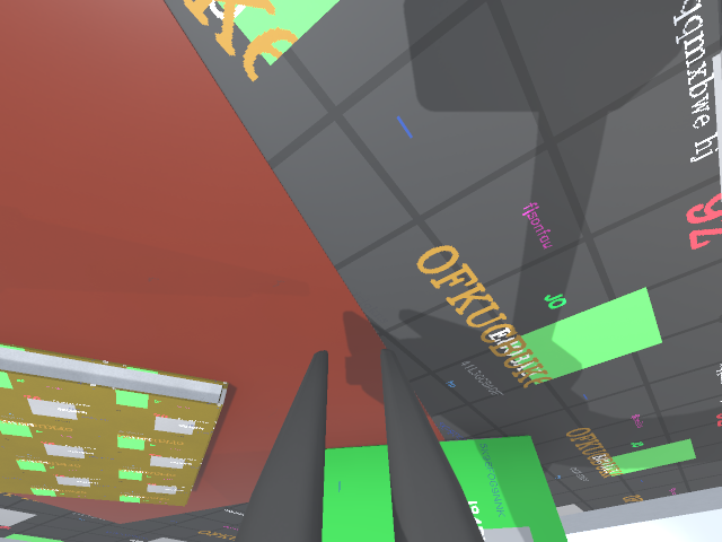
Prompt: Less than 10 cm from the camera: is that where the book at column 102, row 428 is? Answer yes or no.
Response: no

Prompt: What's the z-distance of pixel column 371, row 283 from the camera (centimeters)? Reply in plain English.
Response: Pixel column 371, row 283 lies at roughly 15 cm from the camera.

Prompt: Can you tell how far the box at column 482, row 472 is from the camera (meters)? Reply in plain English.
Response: The estimated depth of the box at column 482, row 472 from the camera is 0.24 m.

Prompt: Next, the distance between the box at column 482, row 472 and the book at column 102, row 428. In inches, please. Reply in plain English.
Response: distance from the box at column 482, row 472 to the book at column 102, row 428 is roughly 9 in

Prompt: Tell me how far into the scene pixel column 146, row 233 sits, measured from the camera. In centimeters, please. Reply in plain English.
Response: Along the camera's viewing axis, pixel column 146, row 233 is 12 cm out.

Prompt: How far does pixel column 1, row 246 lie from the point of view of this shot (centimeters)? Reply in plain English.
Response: Pixel column 1, row 246 lies at roughly 13 cm from the camera.

